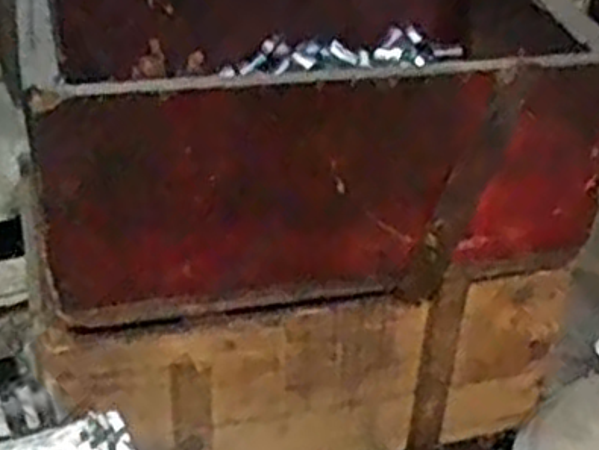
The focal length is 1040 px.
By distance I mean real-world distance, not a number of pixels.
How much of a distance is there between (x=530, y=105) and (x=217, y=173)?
7.29 inches

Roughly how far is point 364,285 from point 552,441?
0.15 metres

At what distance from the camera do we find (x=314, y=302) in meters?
0.65

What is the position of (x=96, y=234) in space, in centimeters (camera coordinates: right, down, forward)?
(-11.3, 0.5, 57.9)

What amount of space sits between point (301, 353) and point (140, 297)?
4.83 inches

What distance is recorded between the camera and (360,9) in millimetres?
817

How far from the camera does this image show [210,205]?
58.1 cm

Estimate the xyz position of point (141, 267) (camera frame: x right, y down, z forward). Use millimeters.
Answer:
(-90, 24, 597)

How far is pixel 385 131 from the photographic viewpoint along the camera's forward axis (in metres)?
0.58

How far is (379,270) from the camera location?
2.136ft

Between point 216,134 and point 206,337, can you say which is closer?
point 216,134

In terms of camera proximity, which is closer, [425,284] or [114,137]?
[114,137]

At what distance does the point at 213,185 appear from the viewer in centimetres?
57.5

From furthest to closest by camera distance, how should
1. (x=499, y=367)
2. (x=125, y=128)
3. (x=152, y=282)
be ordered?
1. (x=499, y=367)
2. (x=152, y=282)
3. (x=125, y=128)

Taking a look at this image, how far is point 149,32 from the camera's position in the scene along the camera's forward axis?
0.78 m

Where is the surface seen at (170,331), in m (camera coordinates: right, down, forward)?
(-0.079, 0.065, 0.635)

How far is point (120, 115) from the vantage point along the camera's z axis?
1.790ft

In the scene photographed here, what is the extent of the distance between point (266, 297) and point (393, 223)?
0.296ft

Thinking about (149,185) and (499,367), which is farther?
(499,367)

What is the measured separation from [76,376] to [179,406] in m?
0.07

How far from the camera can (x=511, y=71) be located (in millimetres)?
590

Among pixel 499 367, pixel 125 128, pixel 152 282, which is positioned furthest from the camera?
pixel 499 367

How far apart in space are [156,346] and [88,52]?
0.24m
